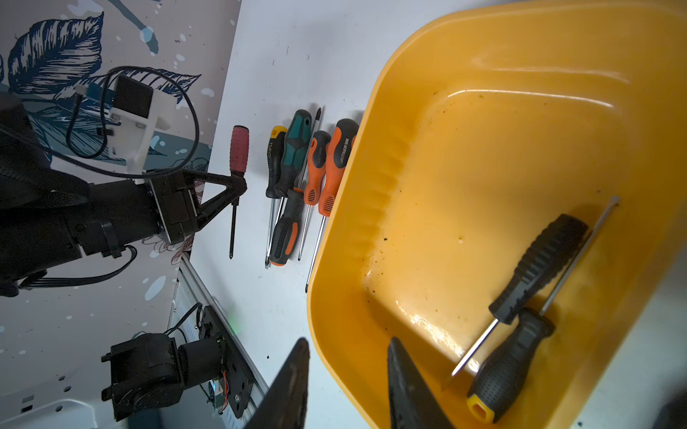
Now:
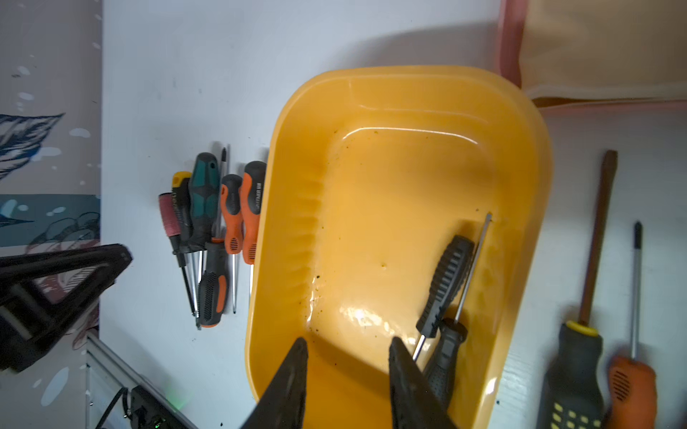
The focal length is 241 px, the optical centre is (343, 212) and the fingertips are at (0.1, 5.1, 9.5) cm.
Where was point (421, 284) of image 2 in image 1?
[503, 265]
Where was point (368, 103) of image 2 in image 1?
[484, 57]
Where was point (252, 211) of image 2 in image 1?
[336, 164]
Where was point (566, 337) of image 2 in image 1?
out of view
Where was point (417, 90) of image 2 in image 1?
[553, 33]
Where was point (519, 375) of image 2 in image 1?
[618, 402]
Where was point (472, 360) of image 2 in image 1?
[559, 359]
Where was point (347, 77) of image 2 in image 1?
[473, 18]
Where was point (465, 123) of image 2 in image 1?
[605, 85]
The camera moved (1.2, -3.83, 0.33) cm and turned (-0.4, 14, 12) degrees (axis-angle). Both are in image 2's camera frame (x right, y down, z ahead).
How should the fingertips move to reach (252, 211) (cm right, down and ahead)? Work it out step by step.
Same point in image 1: (336, 164)
Lens distortion: small, but non-square pixels can throw off triangulation
Estimated depth ≈ 23.5 cm
Right of the camera = (x − centre x) × depth / focal length = (252 − 343) × 23.5 / 241 = -8.9 cm
Down from the camera = (y − centre y) × depth / focal length = (211 − 212) × 23.5 / 241 = -0.1 cm
From the fingertips = (right, down, depth) − fingertips = (-8.9, -0.1, 23.5) − (0.1, 5.1, 9.5) = (-9.0, -5.2, 14.0) cm
If I closed now, would that point be between the fingertips? no
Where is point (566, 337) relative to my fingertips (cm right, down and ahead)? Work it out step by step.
Same point in image 1: out of view, so can't triangulate
Estimated depth ≈ 14.4 cm
Right of the camera ≈ 13.3 cm
Down from the camera ≈ 7.0 cm
From the fingertips = (right, down, depth) − fingertips = (13.3, 7.0, 14.4) − (0.1, 5.1, 9.5) = (13.2, 1.9, 4.9) cm
If I closed now, would that point be between the fingertips? no
